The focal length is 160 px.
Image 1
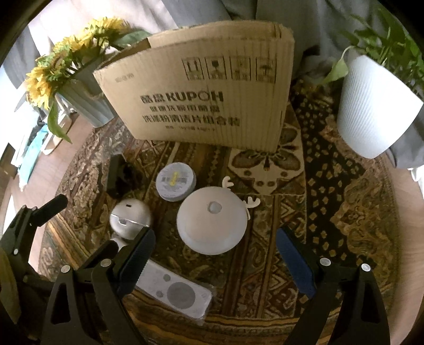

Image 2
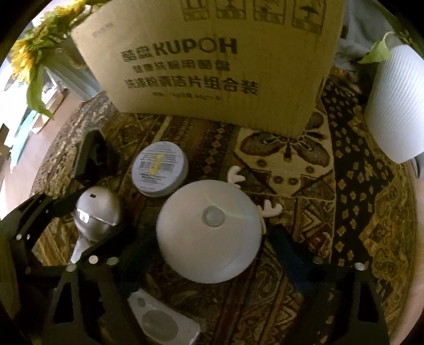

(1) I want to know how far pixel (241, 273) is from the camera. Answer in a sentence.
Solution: The estimated depth of pixel (241, 273) from the camera is 10.5 cm.
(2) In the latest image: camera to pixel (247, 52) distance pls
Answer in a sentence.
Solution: The distance between the camera and pixel (247, 52) comes out to 7.7 cm.
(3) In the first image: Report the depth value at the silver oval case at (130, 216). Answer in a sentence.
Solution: The distance from the camera to the silver oval case at (130, 216) is 16.4 cm.
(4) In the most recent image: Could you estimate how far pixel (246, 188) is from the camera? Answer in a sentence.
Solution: Seen from the camera, pixel (246, 188) lies at a depth of 13.1 cm.
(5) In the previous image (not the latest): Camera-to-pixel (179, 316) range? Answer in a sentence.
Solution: From where the picture was taken, pixel (179, 316) is about 12.8 cm away.
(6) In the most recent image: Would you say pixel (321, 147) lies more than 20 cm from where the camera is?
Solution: No.
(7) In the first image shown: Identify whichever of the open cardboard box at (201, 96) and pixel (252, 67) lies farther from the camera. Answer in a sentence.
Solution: Measured from the camera, the farther of the open cardboard box at (201, 96) and pixel (252, 67) is the open cardboard box at (201, 96).
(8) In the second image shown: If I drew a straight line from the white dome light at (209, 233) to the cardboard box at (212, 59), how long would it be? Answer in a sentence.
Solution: The real-world distance between the white dome light at (209, 233) and the cardboard box at (212, 59) is approximately 11.4 cm.
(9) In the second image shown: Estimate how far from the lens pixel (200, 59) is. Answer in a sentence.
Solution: Pixel (200, 59) is at a depth of 9.3 cm.
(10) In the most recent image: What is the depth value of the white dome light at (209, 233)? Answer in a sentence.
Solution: Along the camera's viewing axis, the white dome light at (209, 233) is 8.9 cm out.
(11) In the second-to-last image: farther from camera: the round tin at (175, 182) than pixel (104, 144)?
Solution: No.
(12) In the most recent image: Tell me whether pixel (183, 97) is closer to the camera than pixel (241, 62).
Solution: No.
